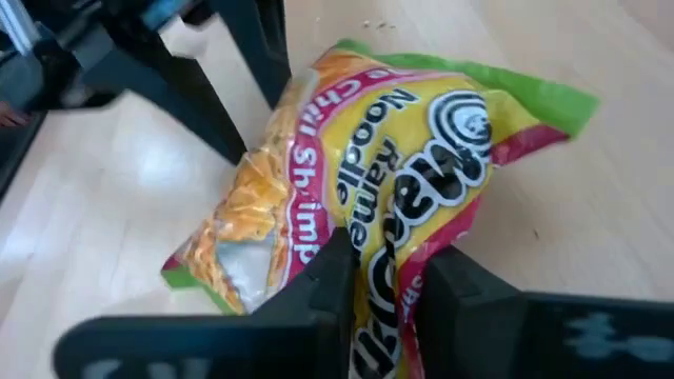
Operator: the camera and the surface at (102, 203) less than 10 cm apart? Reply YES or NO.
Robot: NO
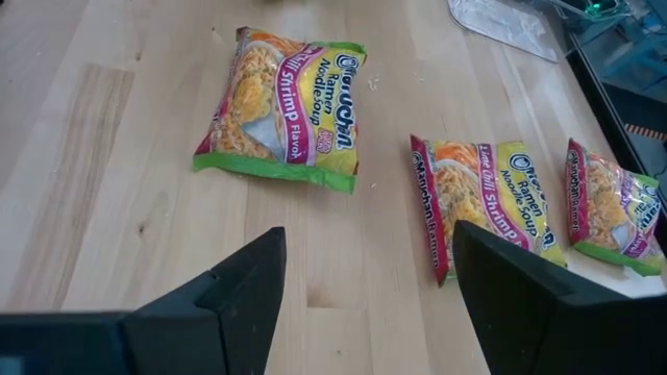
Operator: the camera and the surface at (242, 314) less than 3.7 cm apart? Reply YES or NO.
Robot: NO
